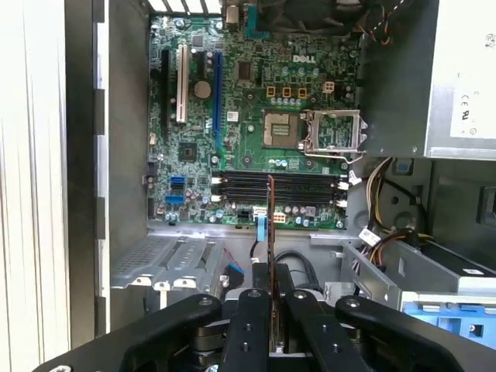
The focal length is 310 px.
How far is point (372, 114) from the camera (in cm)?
33.1
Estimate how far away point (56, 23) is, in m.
0.365
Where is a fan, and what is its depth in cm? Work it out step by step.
Position in the image: (326, 17)
Edge pixels: (258, 17), (359, 17)
Apparent span = 359 - 258 = 101 px
Physical span ~ 9.0 cm
Distance from the camera = focal length * physical span / apparent span = 310 * 9.0 / 101 = 27.6 cm
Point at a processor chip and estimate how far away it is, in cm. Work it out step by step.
Position in the image: (281, 125)
Edge pixels: (280, 148), (282, 113)
Apparent span = sqrt((282 - 280)**2 + (148 - 113)**2) = 35 px
Physical span ~ 4.1 cm
Distance from the camera = focal length * physical span / apparent span = 310 * 4.1 / 35 = 36.3 cm
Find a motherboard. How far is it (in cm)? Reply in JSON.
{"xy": [235, 88], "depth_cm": 36.2}
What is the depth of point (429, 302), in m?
0.236
